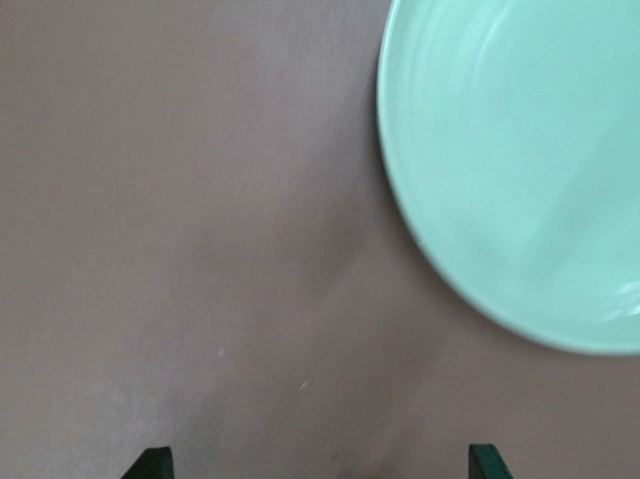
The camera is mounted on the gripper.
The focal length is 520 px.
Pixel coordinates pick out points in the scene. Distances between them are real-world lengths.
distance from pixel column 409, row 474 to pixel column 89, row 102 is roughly 215 millimetres
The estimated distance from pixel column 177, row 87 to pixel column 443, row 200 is 119 millimetres.
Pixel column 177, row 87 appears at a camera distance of 220 millimetres.
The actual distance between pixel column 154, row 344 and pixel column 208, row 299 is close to 32 millimetres.
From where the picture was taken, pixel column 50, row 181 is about 226 millimetres away.
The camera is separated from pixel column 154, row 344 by 232 millimetres.
